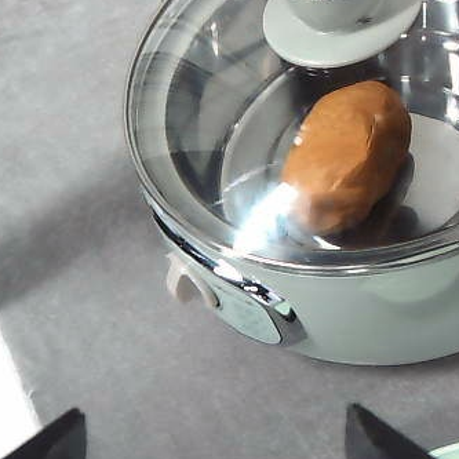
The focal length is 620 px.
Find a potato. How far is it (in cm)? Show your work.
Pixel: (346, 156)
Opposite edges: (310, 231), (384, 83)
Size in the image = √((384 − 310)² + (231 − 83)²) = 165 px
True size ≈ 8.9 cm
Depth = focal length × true size ÷ size in the image = 620 × 8.9 ÷ 165 = 33.4 cm
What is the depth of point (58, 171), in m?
0.528
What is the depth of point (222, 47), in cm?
38.2
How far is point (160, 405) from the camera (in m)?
0.405
